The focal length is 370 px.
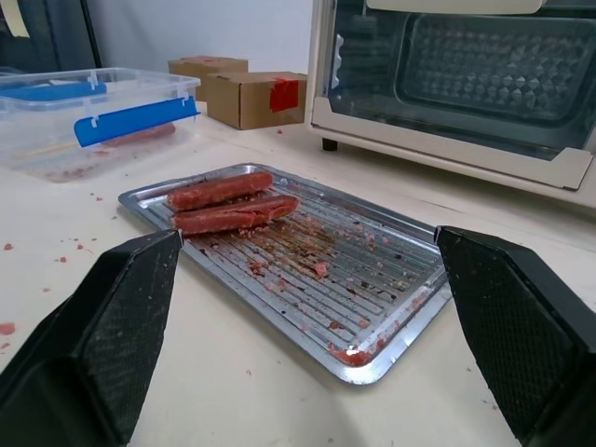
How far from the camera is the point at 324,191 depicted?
33.3 centimetres

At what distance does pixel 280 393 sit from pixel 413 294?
3.95 inches

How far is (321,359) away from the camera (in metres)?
0.161

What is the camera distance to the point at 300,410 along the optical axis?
0.143 meters

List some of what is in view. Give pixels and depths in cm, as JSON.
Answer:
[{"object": "tray", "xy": [390, 321], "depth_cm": 18.9}]

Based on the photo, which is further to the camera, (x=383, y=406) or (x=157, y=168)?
(x=157, y=168)

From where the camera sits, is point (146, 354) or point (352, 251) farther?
point (352, 251)

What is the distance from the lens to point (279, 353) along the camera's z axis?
169mm

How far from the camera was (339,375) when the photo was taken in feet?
0.509

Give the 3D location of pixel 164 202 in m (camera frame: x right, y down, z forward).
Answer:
(-0.106, -0.017, 0.304)

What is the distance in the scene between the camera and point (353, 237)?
27.0 cm

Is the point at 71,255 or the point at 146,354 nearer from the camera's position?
the point at 146,354

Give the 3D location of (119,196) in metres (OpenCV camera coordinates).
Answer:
(-0.146, -0.023, 0.308)

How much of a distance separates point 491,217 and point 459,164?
0.193 ft

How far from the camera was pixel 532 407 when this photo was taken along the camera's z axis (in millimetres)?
63

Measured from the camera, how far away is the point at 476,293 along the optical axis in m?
0.081

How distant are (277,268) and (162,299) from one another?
145mm

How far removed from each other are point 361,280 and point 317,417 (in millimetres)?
97
